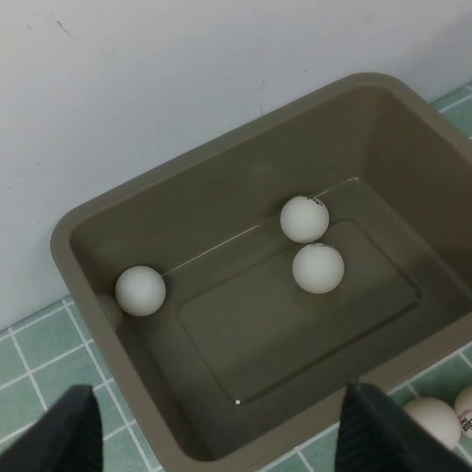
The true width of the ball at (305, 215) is 1.6in.
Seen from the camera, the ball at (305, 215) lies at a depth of 20.6in.
